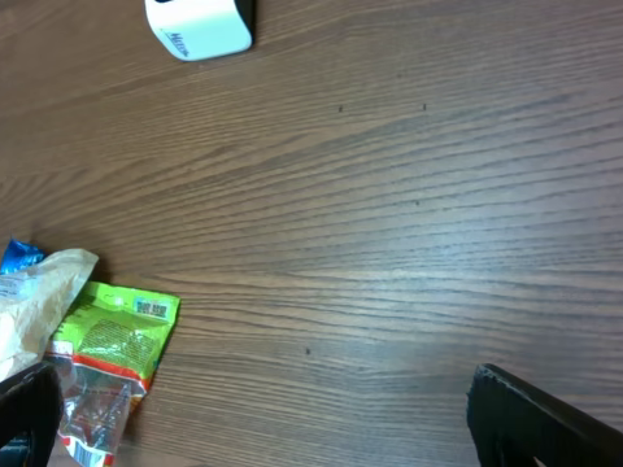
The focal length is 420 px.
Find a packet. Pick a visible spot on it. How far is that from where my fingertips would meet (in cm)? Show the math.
Where the fingertips would meet: at (261, 386), depth ≈ 9.5 cm
Packet: at (105, 348), depth ≈ 38.6 cm
Forward = object depth − fingertip depth = 38.6 − 9.5 = 29.1 cm
Right of the fingertips ≈ -14.4 cm
Down from the fingertips ≈ 7.3 cm
Total distance = √(forward² + right² + down²) = √(29.1² + (-14.4)² + 7.3²) = 33.3 cm
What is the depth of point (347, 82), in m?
0.356
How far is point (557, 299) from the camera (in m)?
0.272
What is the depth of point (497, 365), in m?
0.281
